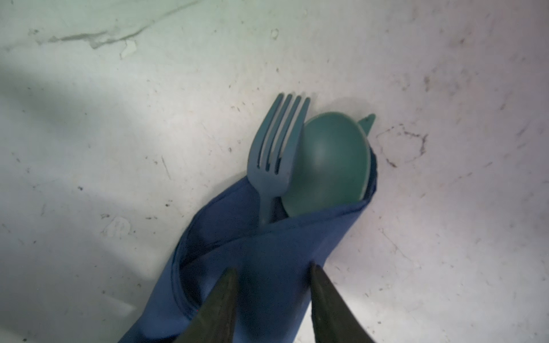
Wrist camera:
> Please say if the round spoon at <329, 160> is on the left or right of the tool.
right
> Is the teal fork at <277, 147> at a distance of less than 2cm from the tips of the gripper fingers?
no
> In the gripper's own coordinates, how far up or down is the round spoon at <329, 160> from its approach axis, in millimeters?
50mm up
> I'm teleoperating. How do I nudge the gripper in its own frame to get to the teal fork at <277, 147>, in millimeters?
4mm right, 54mm up, 23mm forward
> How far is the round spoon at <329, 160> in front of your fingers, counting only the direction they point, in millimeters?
approx. 19mm
